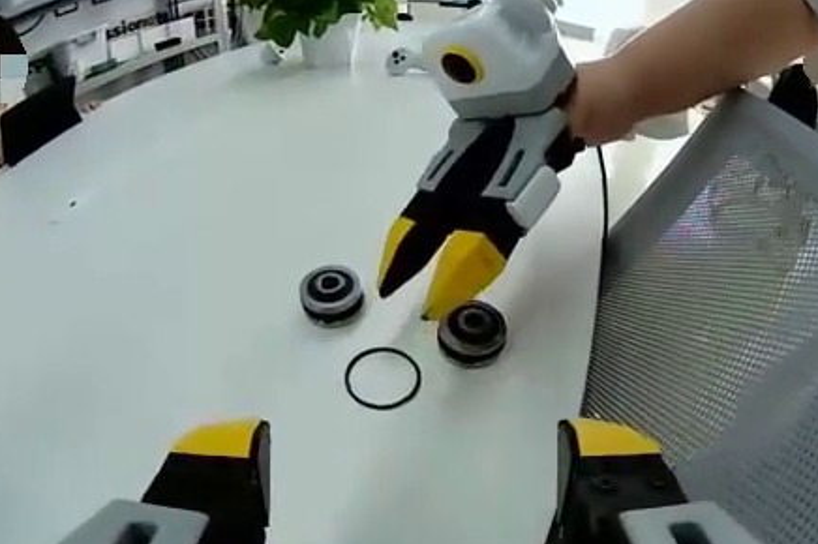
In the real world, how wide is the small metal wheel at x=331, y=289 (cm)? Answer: roughly 4.1 cm
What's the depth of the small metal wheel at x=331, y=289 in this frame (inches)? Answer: I'd say 9.8 in.
